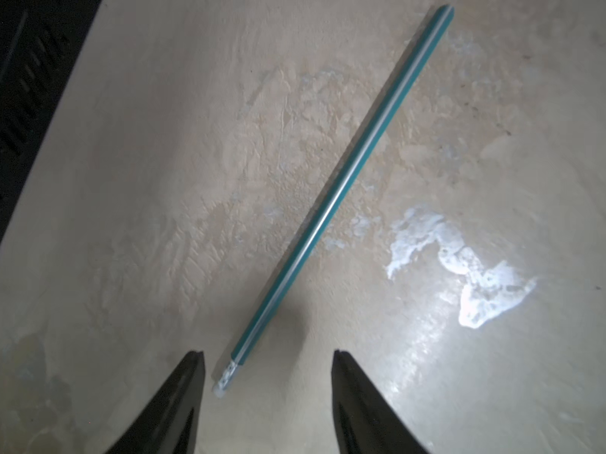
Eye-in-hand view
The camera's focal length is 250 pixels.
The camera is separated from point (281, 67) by 4.3 inches.
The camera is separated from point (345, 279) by 4.5 inches.
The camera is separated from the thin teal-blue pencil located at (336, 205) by 4.4 inches.
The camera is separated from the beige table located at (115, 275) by 4.4 inches.
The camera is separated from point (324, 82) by 4.3 inches.
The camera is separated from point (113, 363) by 4.5 inches.
